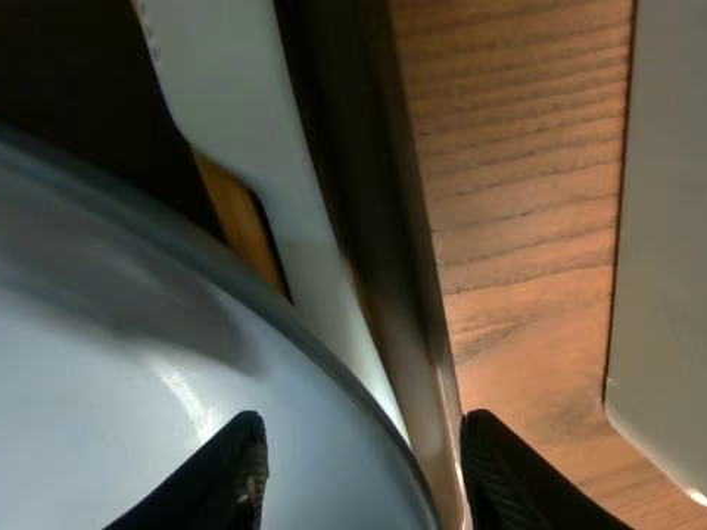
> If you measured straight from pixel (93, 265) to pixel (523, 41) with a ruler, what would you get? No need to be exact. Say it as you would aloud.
Ninety-six millimetres
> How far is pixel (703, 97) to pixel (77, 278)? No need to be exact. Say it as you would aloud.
One hundred twenty-three millimetres
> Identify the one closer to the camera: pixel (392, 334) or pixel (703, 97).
Pixel (703, 97)
